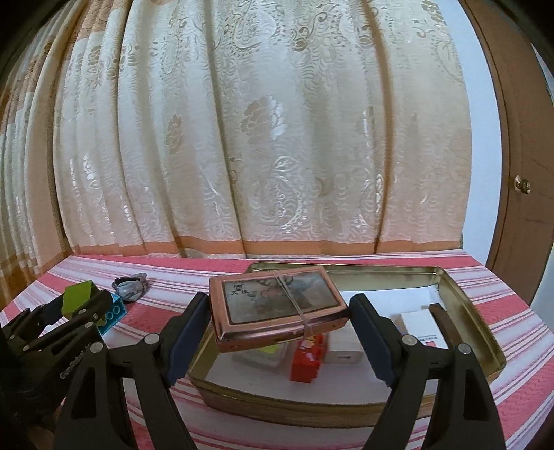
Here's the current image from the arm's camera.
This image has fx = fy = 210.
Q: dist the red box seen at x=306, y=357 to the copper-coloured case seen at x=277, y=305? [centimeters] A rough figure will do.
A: 9
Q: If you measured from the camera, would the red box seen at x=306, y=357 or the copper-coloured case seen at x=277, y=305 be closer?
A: copper-coloured case
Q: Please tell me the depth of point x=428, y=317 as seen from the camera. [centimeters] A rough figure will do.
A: 19
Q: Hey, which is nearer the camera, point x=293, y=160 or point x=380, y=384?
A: point x=380, y=384
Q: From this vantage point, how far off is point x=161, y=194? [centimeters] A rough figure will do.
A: 40
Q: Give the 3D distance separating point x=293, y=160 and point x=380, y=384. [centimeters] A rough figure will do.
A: 34
